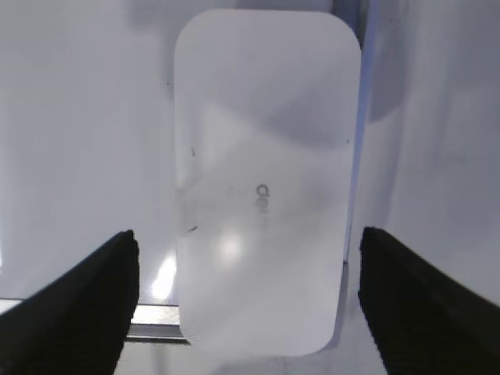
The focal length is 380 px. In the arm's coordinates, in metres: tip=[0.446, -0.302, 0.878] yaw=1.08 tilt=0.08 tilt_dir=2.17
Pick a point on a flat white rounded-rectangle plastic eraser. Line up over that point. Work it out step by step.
Flat white rounded-rectangle plastic eraser: at (266, 180)
Where the gripper would land: (245, 229)
Error right in the image ≈ 0.007 m
Error up in the image ≈ 0.019 m
Image right, in the arm's axes = (cos(yaw), sin(yaw)) = (cos(1.08), sin(1.08)) = (0.471, 0.882)
Image up, in the arm's axes = (-sin(yaw), cos(yaw)) = (-0.882, 0.471)
Move = error right · image right + error up · image up = 0.007 · (0.471, 0.882) + 0.019 · (-0.882, 0.471) = (-0.013, 0.015) m
Goal = tip + move = (0.446, -0.302) + (-0.013, 0.015) = (0.433, -0.287) m
Length of the move = √((-0.013)² + 0.015²) = 0.01985 m
Lined up to begin with (within 0.02 m)? 0.01985 < 0.02, so yes
